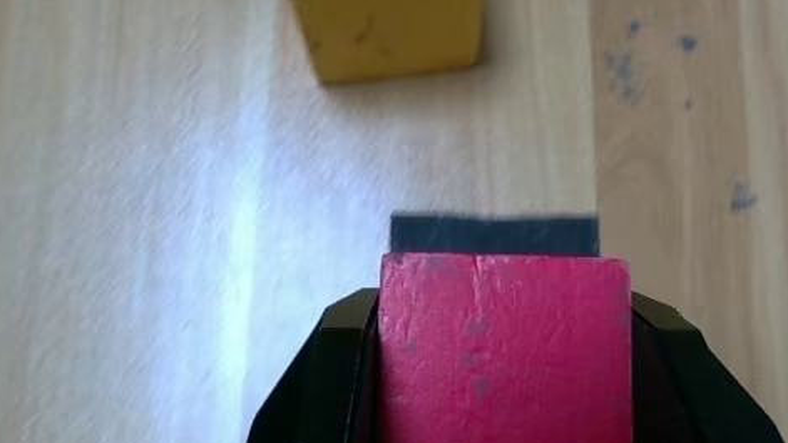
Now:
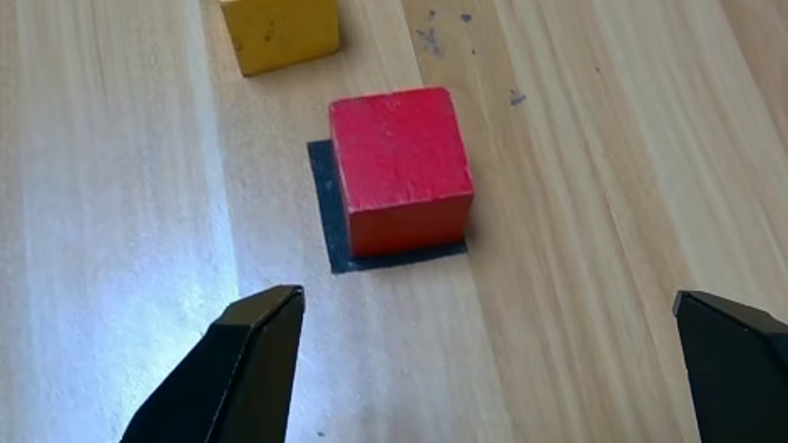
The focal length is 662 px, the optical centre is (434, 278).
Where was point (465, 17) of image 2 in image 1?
[688, 42]
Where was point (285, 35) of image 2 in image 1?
[391, 37]
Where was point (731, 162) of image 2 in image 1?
out of view
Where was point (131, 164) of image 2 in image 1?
[127, 199]
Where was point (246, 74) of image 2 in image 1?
[324, 81]
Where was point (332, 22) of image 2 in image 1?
[469, 25]
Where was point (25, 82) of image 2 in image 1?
[14, 42]
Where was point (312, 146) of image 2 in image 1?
[397, 221]
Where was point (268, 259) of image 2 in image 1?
hidden
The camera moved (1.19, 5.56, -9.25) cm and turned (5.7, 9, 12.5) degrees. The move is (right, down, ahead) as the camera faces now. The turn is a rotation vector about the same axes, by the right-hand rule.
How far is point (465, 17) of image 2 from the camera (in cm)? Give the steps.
In image 1: (688, 42)
Lens distortion: small
Without the rotation = (688, 42) rotated by (-5.7, -9, -12.5) degrees = (524, 87)
Disparity in y = 87 − 17 = 70 px
Pixels from centre = 87 − 278 = -191 px
Depth = (focal length × move down − pixels from centre × move ahead) ÷ disparity = (662 × 5.56 − (-191) × (-9.25)) ÷ 70 = (3680.72 − 1766.75) ÷ 70 = 1913.97 ÷ 70 = 27.3 cm
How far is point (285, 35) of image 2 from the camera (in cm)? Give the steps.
In image 1: (391, 37)
Lens distortion: small
Without the rotation = (391, 37) rotated by (-5.7, -9, -12.5) degrees = (244, 129)
Disparity in y = 129 − 35 = 94 px
Pixels from centre = 129 − 278 = -149 px
Depth = (focal length × move down − pixels from centre × move ahead) ÷ disparity = (662 × 5.56 − (-149) × (-9.25)) ÷ 94 = (3680.72 − 1378.25) ÷ 94 = 2302.47 ÷ 94 = 24.5 cm
